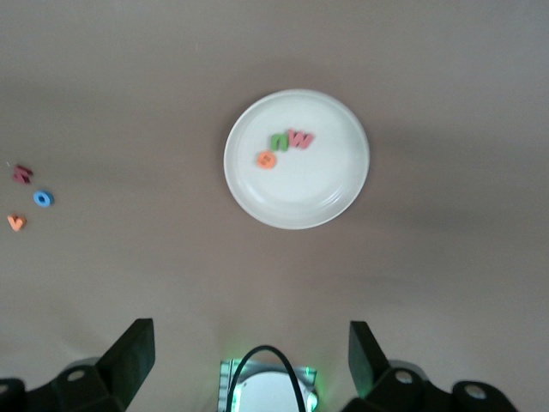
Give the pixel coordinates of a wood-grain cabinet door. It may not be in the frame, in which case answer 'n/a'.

n/a

